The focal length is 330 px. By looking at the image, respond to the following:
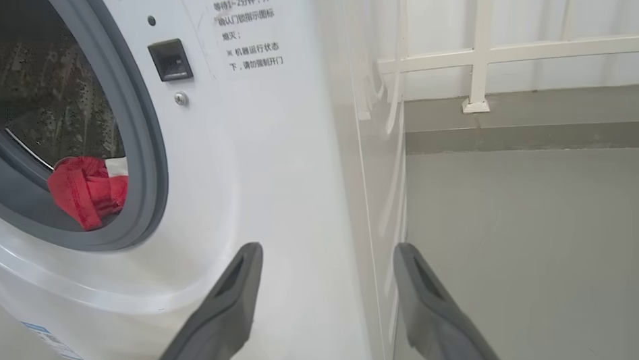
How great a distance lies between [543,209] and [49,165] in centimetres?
84.5

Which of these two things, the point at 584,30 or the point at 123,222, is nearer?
the point at 123,222

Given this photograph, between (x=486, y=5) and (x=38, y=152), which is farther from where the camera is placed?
(x=486, y=5)

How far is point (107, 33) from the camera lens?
19.2 cm

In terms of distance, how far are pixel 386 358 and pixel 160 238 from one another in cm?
27.7

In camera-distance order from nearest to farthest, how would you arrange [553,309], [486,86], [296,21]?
1. [296,21]
2. [553,309]
3. [486,86]

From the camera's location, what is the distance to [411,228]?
2.241 feet

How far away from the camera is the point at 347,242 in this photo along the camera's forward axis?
211 millimetres

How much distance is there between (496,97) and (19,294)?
3.766 ft

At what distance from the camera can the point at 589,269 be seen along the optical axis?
1.740 feet

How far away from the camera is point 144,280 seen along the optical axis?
340 millimetres

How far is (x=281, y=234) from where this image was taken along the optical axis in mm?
221

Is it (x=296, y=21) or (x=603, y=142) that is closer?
(x=296, y=21)

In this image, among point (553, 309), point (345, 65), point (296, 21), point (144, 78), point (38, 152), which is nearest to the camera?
point (296, 21)

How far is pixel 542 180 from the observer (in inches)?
28.98

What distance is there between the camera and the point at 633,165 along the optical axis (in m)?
0.722

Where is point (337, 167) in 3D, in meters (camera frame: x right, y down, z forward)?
(0.010, -0.006, 0.184)

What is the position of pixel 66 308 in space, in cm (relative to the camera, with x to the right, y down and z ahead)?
(-32.1, 16.3, 39.6)

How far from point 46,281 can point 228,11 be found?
1.390 ft

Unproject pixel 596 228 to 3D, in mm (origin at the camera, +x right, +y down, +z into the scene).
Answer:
(521, 91, 600)

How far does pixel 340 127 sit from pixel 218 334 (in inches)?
5.15

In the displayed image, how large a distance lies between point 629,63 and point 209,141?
1.134 meters

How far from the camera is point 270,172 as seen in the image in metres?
0.194
